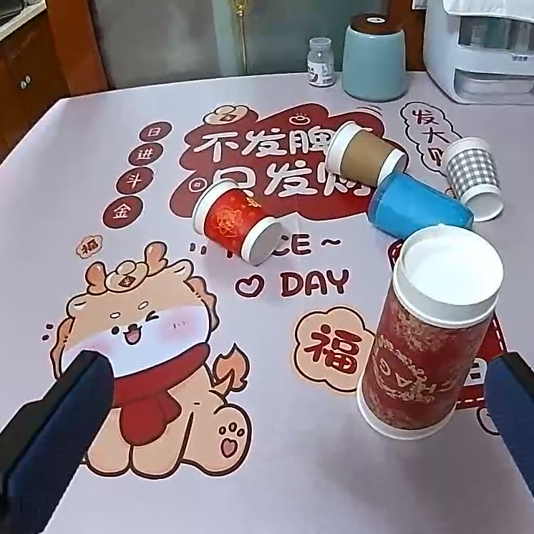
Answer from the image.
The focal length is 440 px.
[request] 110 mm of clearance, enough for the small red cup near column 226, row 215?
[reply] Yep
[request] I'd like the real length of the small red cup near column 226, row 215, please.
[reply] 99 mm
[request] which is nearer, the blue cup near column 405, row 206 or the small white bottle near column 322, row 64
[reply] The blue cup
